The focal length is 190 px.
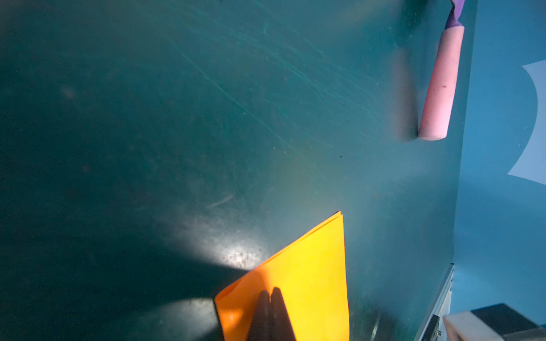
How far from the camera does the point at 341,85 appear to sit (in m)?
0.123

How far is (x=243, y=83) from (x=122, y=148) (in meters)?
0.050

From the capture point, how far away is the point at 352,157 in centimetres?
13.9

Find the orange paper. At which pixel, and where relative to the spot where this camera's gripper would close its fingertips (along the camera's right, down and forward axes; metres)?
[310, 280], offset (0.026, 0.007, 0.026)

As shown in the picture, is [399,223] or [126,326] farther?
[399,223]

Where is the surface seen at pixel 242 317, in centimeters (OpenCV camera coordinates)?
(-1.3, 5.9, 9.0)

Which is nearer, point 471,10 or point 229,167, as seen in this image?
point 229,167

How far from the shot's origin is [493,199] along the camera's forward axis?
0.426 metres

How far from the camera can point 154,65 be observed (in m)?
0.060

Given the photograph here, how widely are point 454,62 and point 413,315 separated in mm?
329

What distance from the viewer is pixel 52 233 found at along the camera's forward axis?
0.050m

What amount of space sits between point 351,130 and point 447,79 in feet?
0.495

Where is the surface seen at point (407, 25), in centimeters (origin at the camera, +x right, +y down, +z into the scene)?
(12.8, -13.8, 17.8)

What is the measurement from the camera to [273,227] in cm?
9.8

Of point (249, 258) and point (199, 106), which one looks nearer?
point (199, 106)

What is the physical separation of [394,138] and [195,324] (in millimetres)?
207

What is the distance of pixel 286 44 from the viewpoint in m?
0.092

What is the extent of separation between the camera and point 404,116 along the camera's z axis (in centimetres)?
19.6
